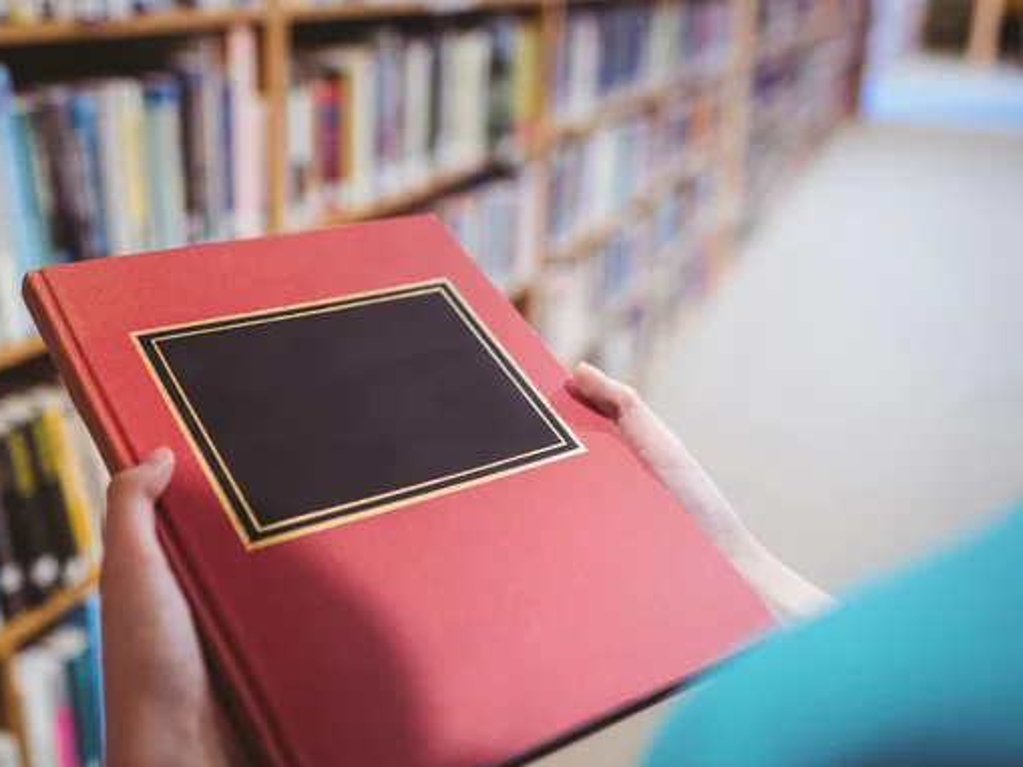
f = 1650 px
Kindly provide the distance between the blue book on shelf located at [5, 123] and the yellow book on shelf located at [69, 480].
0.43 m
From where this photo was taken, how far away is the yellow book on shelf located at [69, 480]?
1.92 m
